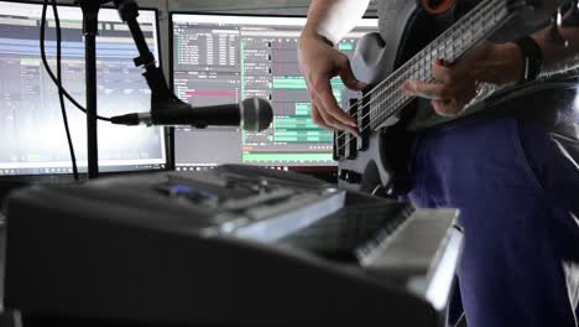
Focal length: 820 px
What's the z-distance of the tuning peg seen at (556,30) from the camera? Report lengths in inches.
It's about 39 in away.

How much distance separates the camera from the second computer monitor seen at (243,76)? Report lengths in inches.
Its depth is about 72 in.

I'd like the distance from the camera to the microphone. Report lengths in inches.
Its depth is about 39 in.

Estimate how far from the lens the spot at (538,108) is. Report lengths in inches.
About 43 in from the camera.

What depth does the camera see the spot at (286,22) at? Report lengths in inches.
Maybe 71 in.

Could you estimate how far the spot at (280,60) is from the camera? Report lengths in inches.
Estimated at 72 in.

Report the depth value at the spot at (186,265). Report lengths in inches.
It's about 25 in away.

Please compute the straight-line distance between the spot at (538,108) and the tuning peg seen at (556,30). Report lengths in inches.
About 6 in, straight-line.

